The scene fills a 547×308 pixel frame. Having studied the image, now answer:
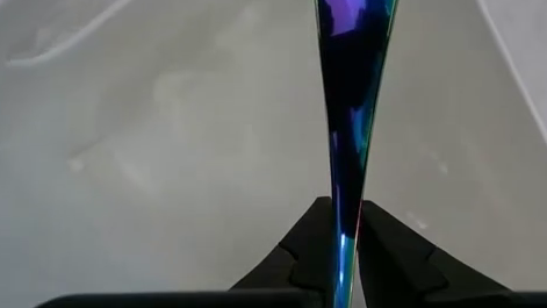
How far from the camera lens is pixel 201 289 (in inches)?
7.49

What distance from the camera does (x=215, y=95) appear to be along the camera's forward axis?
148 millimetres

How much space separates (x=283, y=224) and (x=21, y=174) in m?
0.109

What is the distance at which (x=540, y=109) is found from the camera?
14.9 cm

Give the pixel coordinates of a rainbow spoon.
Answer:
[353, 78]

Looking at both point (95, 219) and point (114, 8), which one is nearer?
point (114, 8)

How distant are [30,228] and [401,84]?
0.167m

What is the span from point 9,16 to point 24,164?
5.7 centimetres

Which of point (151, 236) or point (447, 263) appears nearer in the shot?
point (447, 263)

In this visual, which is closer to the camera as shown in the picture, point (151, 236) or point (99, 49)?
point (99, 49)

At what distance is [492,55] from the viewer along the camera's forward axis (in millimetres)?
141

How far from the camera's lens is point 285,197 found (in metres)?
0.165

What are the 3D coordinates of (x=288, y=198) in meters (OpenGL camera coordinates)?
(0.007, -0.019, -0.165)

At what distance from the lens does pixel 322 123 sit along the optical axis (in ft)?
0.497

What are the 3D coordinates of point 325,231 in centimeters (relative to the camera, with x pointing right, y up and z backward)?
(1.2, -1.7, -8.2)

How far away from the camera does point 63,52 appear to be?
0.462ft

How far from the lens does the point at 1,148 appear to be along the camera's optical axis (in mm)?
157

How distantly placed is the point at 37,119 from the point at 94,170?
0.028 meters
